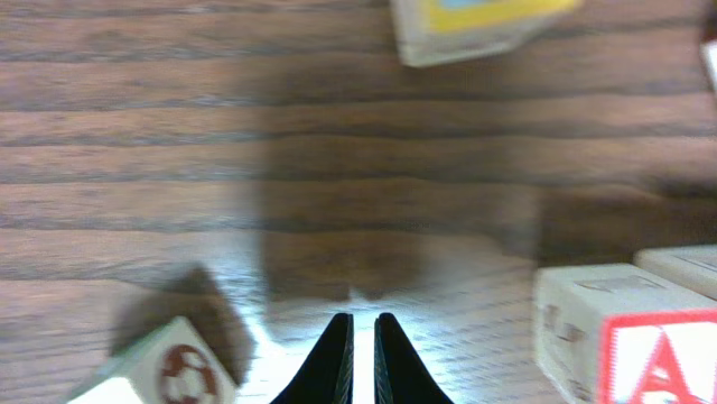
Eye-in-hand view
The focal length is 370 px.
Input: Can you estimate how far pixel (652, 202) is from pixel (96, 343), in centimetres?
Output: 17 centimetres
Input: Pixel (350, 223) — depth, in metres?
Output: 0.10 metres
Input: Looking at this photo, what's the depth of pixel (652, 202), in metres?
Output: 0.10 metres
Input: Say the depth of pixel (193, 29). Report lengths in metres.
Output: 0.10 metres
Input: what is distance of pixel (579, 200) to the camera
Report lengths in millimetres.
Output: 104 millimetres
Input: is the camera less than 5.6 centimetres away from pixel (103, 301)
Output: no
